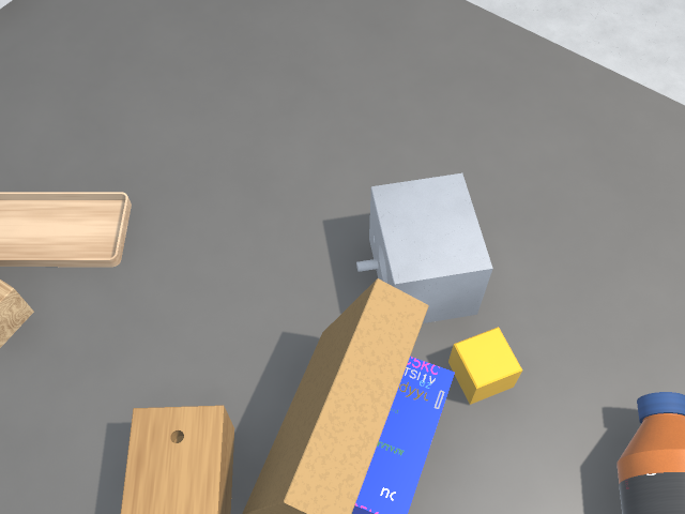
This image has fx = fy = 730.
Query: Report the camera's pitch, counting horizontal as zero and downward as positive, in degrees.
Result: 60 degrees.
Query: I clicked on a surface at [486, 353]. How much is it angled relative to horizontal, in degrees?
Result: 0 degrees.
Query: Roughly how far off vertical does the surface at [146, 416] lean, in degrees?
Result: 90 degrees.
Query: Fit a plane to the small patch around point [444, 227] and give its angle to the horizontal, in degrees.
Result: 0 degrees.
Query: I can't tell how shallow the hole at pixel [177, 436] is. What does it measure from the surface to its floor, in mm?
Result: 11 millimetres.
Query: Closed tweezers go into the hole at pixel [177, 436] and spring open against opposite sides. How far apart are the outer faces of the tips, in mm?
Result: 8 millimetres.
